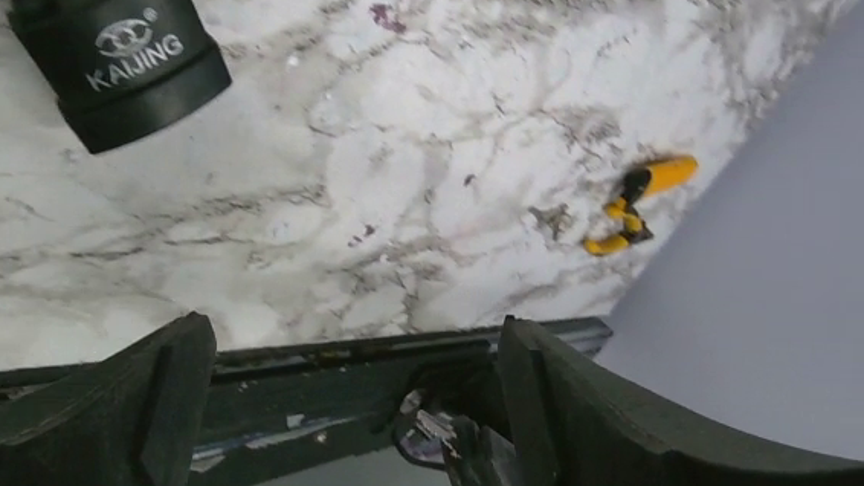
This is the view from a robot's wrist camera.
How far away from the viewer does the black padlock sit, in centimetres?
18.6 cm.

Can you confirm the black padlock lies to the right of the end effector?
No.

